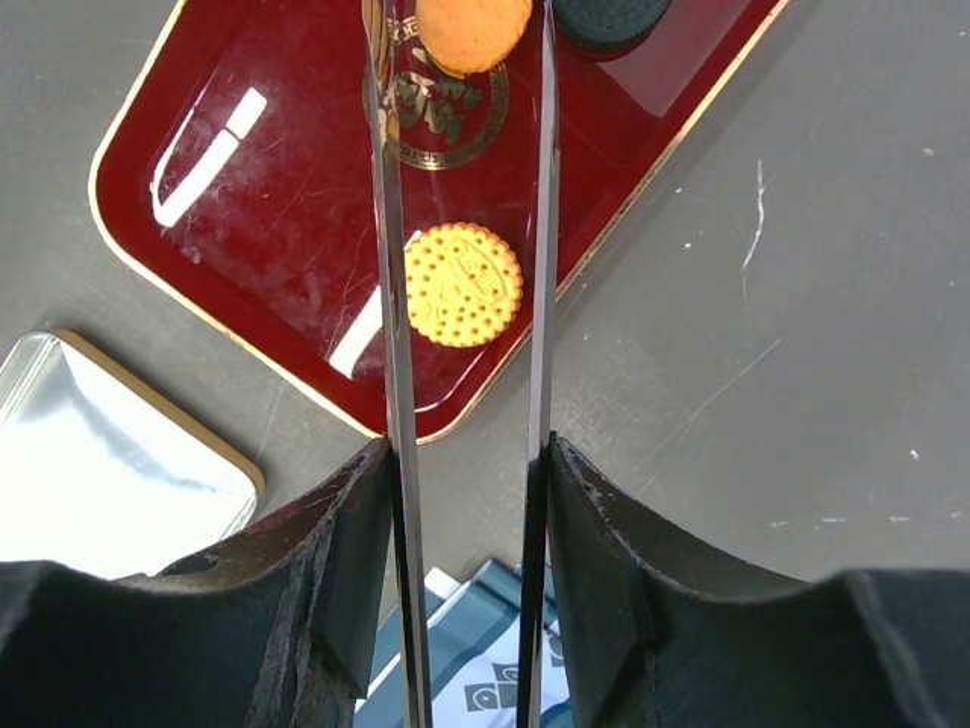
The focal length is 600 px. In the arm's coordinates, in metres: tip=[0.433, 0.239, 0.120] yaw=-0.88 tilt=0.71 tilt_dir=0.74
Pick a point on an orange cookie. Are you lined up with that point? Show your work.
Orange cookie: pixel (463, 269)
Spot straight below the gripper: (481, 386)
Error right in the image ≈ -0.008 m
Error up in the image ≈ 0.044 m
Image right, in the arm's axes = (cos(yaw), sin(yaw)) = (cos(-0.88), sin(-0.88)) = (0.637, -0.771)
Image up, in the arm's axes = (-sin(yaw), cos(yaw)) = (0.771, 0.637)
Move = error right * image right + error up * image up = -0.008 * (0.637, -0.771) + 0.044 * (0.771, 0.637) = (0.029, 0.034) m
Goal = tip + move = (0.433, 0.239) + (0.029, 0.034) = (0.462, 0.273) m
Length of the move = sqrt(0.029^2 + 0.034^2) = 0.045 m
Lined up (within 0.02 m)? 0.045 >= 0.02, so no
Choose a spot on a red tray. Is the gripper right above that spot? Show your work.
Red tray: pixel (231, 178)
Spot straight below the gripper: (481, 386)
Error right in the image ≈ -0.100 m
Error up in the image ≈ 0.079 m
Image right, in the arm's axes = (cos(yaw), sin(yaw)) = (cos(-0.88), sin(-0.88)) = (0.637, -0.771)
Image up, in the arm's axes = (-sin(yaw), cos(yaw)) = (0.771, 0.637)
Move = error right * image right + error up * image up = -0.100 * (0.637, -0.771) + 0.079 * (0.771, 0.637) = (-0.003, 0.127) m
Goal = tip + move = (0.433, 0.239) + (-0.003, 0.127) = (0.430, 0.366) m
Length of the move = sqrt((-0.003)^2 + 0.127^2) = 0.127 m
Lined up (within 0.02 m)? 0.127 >= 0.02, so no
